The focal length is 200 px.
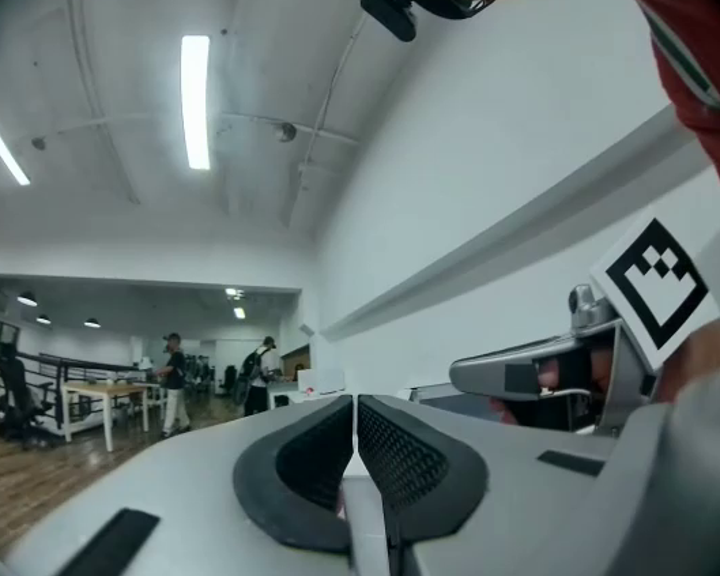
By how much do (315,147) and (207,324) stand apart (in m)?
4.50

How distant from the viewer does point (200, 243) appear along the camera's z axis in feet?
7.45

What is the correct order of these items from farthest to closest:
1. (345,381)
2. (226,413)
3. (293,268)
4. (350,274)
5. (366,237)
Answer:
(226,413) → (293,268) → (345,381) → (350,274) → (366,237)

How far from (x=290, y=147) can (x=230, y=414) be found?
5.00 m

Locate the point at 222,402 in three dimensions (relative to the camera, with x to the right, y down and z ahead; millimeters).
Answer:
(-3164, 2633, 3820)

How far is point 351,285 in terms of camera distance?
1.73m

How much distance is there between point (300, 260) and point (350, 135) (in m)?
1.72

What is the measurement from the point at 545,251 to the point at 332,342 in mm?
2282

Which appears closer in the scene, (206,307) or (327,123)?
(327,123)

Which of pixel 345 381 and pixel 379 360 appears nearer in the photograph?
pixel 379 360

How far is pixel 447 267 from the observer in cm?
101.7

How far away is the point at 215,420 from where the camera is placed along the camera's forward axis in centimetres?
321.3

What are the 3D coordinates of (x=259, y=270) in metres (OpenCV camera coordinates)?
(-1.320, -0.238, 2.530)

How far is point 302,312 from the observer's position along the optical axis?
2629mm

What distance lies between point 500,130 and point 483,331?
84.9 cm

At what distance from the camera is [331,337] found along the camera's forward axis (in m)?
2.54

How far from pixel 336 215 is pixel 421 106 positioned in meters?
1.37

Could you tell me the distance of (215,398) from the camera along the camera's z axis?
381.4cm

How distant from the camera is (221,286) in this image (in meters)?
2.30

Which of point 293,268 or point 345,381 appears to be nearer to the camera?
point 345,381

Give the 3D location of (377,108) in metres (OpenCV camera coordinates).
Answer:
(0.163, -1.580, 1.480)

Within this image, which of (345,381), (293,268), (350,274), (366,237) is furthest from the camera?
(293,268)

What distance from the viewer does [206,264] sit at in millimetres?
2232
